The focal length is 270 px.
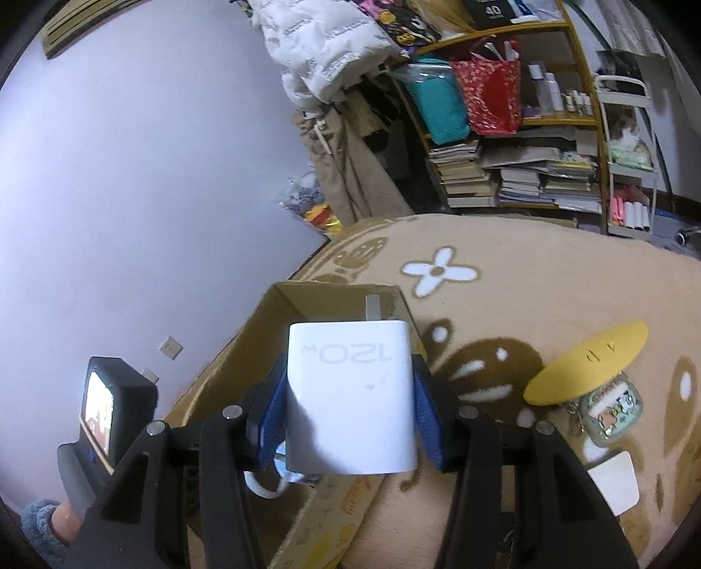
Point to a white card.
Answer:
(614, 482)

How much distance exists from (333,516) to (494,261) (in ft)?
1.044

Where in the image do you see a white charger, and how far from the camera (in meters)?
(350,394), 0.093 meters

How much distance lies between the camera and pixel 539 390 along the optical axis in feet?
0.559

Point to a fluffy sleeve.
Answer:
[44, 525]

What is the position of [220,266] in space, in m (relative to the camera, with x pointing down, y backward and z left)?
(-0.109, -1.100, 0.565)

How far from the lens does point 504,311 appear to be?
0.249m

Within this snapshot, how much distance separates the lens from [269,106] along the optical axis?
3.366ft

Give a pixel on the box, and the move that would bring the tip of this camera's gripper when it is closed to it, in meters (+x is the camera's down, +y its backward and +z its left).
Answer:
(246, 350), offset (0.021, -0.117, 0.101)

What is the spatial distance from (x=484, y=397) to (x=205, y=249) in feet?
3.757

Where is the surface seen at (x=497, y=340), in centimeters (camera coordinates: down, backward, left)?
(4.8, -23.1, -14.5)

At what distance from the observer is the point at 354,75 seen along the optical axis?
599 mm

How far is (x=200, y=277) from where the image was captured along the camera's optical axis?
1.052 metres

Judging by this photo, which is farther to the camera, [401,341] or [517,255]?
[517,255]

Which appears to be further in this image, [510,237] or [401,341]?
[510,237]

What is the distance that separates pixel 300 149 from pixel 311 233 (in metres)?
0.434

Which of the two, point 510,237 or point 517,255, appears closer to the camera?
point 517,255

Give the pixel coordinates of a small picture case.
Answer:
(614, 415)

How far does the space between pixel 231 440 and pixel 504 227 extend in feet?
1.320

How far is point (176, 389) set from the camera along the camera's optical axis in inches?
41.39

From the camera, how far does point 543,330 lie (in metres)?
0.211

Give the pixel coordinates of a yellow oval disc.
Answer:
(586, 367)

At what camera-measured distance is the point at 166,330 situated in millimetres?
992
